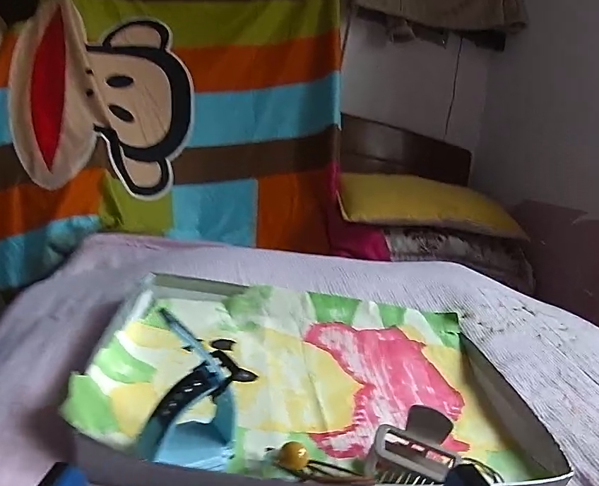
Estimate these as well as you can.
Operator: Depth order question: does pixel (39, 66) come after pixel (516, 264) going away from the camera?
Robot: No.
Operator: What distance is pixel (445, 190) from the camera at?
Robot: 145 centimeters from the camera.
Operator: Depth reading at pixel (187, 98)?
Robot: About 149 centimeters.
Operator: What's the distance from my viewpoint to pixel (220, 151)?
Robot: 151 centimeters.
Operator: Estimate the distance between the camera and pixel (398, 143).
Robot: About 181 centimeters.
Operator: How far is pixel (187, 98) to pixel (39, 66)?
Robot: Just about 54 centimeters.
Operator: distance from camera to pixel (436, 174)?
Robot: Roughly 186 centimeters from the viewpoint.
Operator: Estimate, in the real 3D scene, the distance from pixel (445, 190) to pixel (220, 151).
Robot: Estimated: 79 centimeters.
